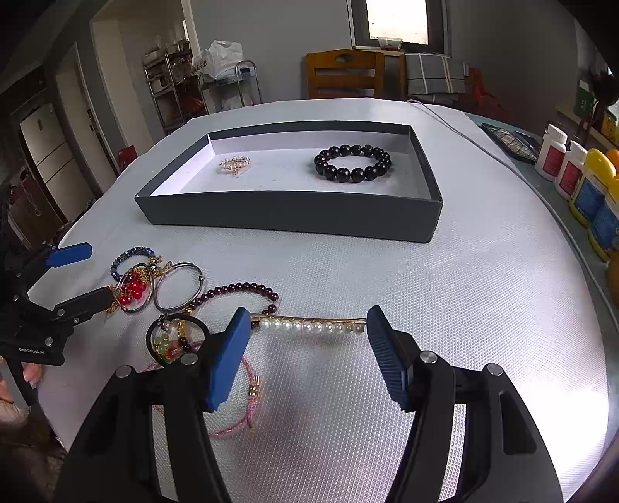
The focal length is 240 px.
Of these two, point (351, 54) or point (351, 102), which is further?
point (351, 54)

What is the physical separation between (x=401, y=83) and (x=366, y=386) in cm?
122.6

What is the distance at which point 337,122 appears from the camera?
27.0 centimetres

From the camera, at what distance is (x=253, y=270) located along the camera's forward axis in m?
0.176

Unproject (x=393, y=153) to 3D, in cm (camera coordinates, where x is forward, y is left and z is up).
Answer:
(27.4, -11.2, 13.0)

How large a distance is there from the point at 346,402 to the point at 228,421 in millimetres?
66

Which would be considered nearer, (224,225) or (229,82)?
(224,225)

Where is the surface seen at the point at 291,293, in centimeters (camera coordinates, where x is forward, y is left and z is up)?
(15.8, 1.0, -2.6)

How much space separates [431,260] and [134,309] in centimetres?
24.6

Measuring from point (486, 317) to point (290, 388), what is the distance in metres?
0.135

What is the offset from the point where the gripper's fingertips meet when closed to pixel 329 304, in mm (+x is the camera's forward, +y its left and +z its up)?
(20, -13, 4)

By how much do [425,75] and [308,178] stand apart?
1.061 m

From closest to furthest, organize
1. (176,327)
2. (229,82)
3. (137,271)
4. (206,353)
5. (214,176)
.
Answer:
1. (206,353)
2. (176,327)
3. (137,271)
4. (214,176)
5. (229,82)

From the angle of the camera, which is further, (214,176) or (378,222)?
(214,176)

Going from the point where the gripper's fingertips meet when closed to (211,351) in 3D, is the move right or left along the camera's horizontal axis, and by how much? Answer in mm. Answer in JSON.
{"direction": "left", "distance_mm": 36}

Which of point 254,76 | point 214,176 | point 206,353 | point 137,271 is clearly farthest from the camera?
point 254,76

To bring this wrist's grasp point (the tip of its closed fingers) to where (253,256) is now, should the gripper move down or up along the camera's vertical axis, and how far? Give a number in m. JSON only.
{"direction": "up", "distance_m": 0.035}

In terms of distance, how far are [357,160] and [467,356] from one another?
0.235 meters

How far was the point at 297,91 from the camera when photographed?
3.709 feet

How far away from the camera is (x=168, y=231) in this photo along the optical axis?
22.5cm

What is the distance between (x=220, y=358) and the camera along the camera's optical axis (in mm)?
74

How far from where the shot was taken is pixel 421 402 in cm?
5.2

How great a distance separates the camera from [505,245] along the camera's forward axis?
160 mm

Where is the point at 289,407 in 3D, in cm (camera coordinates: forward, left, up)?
(10.8, 0.9, -8.2)

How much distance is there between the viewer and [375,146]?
0.911 ft

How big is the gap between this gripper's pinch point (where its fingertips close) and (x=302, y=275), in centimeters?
4.4

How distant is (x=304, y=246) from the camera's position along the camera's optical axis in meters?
0.186
